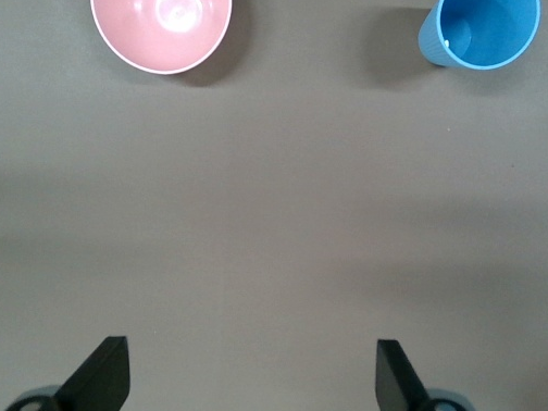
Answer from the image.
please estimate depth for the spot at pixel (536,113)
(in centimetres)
43.9 centimetres
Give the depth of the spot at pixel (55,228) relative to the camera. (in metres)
0.505 metres
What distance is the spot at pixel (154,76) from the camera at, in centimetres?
45.9 centimetres
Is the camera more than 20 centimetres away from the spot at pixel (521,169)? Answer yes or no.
yes
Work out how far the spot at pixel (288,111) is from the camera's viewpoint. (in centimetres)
45.7 centimetres
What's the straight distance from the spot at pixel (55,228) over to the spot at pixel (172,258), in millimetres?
143 millimetres
